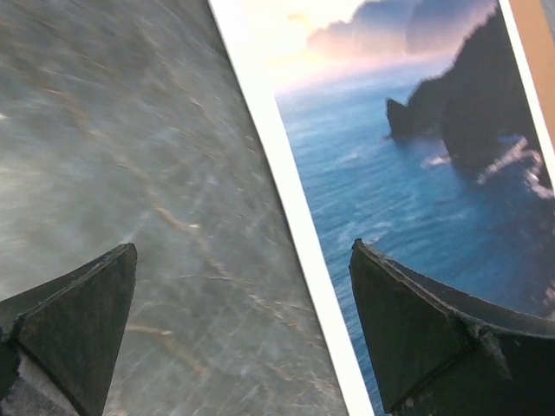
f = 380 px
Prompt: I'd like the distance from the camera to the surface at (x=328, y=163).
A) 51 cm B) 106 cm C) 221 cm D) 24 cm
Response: D

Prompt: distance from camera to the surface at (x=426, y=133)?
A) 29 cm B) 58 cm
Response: A

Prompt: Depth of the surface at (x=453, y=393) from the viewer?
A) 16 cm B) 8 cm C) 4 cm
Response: B

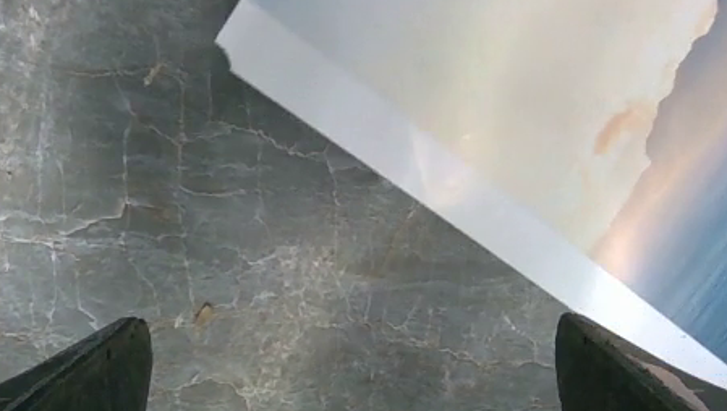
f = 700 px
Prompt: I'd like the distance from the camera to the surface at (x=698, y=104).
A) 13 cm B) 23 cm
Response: B

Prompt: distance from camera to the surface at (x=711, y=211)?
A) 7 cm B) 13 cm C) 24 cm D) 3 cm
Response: C

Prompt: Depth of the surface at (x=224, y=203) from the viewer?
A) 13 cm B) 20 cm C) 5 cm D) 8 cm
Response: B

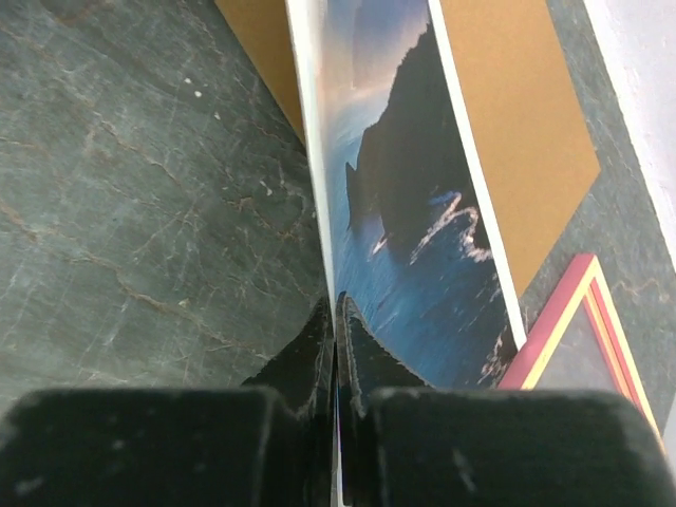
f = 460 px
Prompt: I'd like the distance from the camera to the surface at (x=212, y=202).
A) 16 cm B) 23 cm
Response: B

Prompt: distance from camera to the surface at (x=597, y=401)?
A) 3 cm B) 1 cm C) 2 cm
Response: A

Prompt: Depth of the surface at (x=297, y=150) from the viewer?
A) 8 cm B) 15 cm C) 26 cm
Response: C

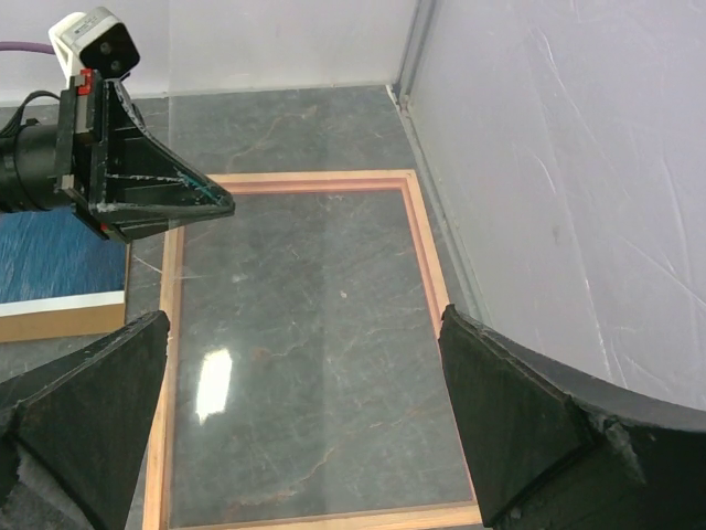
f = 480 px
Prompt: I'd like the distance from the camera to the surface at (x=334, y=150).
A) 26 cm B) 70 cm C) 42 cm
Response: B

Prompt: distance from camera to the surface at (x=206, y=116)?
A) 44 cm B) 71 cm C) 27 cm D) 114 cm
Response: B

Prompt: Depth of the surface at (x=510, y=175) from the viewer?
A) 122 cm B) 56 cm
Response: B

